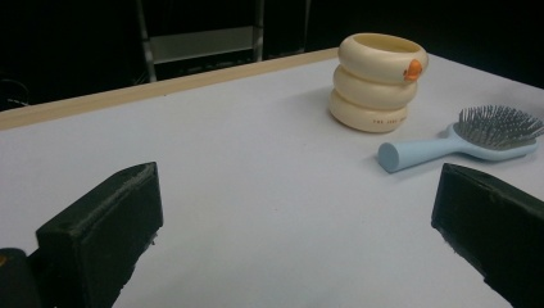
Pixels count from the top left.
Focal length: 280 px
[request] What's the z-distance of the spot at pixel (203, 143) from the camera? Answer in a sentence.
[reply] The depth of the spot at pixel (203, 143) is 12.2 inches.
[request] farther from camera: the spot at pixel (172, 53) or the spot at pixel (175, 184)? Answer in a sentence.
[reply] Of the spot at pixel (172, 53) and the spot at pixel (175, 184), the one sitting further away is the spot at pixel (172, 53).
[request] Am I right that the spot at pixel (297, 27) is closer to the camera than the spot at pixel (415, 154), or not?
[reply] no
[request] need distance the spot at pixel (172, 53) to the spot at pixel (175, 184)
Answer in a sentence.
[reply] The spot at pixel (172, 53) and the spot at pixel (175, 184) sit about 63.2 inches from each other.
